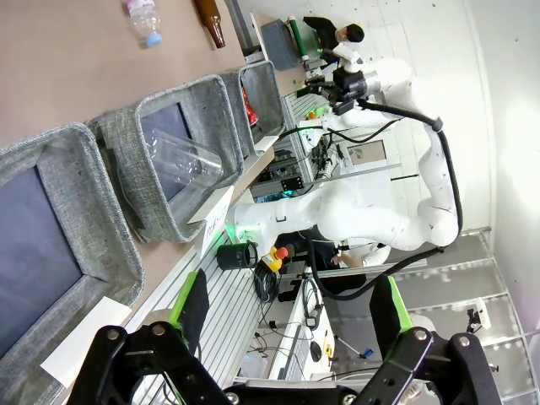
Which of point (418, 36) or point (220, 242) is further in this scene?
point (418, 36)

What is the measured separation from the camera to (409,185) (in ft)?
10.808

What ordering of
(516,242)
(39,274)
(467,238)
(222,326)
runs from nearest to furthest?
(39,274) → (222,326) → (516,242) → (467,238)

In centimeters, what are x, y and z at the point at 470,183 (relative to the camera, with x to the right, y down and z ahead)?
(243.6, -28.5, 315.8)

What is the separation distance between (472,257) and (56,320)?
4.336 meters

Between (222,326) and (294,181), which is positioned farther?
(294,181)

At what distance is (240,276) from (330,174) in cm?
156.2

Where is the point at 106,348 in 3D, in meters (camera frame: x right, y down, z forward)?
(-0.052, 0.045, 0.081)

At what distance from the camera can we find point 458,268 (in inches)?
134.02

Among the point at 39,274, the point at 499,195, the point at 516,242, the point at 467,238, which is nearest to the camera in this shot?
the point at 39,274

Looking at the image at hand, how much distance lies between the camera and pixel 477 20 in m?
2.158

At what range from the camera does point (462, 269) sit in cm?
336.9

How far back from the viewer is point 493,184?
9.923 feet

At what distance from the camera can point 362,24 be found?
275.4 cm

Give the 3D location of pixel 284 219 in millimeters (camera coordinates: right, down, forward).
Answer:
(47, 40, 963)

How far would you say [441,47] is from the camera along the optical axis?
2.573 meters

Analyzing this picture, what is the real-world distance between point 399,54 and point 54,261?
3.420 meters

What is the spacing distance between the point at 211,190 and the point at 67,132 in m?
0.367

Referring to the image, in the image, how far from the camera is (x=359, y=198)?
896 millimetres

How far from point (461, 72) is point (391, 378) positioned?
357.5 cm

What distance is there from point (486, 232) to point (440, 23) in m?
2.699

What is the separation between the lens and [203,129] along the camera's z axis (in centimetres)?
63.3

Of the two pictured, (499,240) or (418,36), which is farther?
(499,240)
